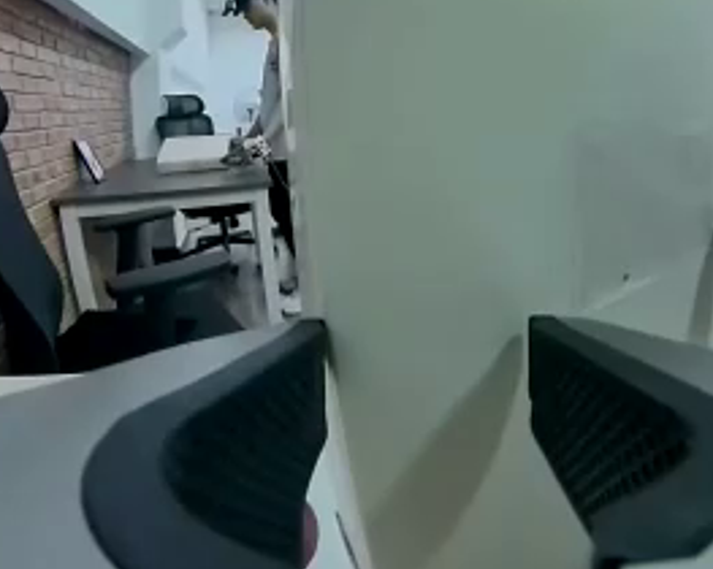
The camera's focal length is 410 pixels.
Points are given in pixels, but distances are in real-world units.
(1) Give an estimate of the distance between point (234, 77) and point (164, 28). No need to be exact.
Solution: 13 ft
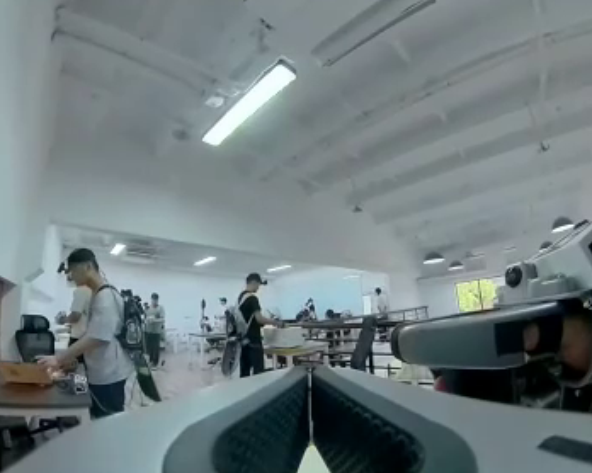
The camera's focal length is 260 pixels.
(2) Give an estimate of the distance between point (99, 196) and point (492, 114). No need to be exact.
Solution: 17 ft
